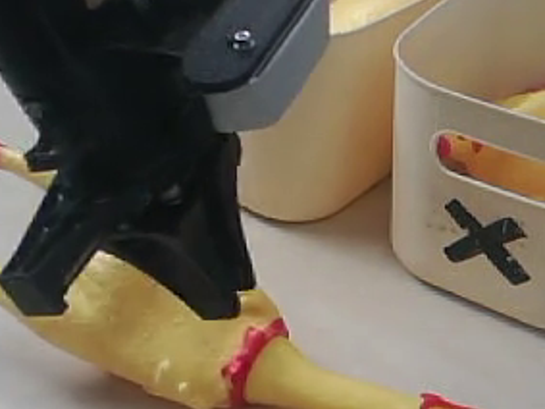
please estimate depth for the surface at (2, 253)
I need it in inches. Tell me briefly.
Somewhere near 25.0 inches.
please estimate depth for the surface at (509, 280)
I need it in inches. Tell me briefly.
Somewhere near 22.0 inches.
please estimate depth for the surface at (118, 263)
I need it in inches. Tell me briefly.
Somewhere near 19.2 inches.
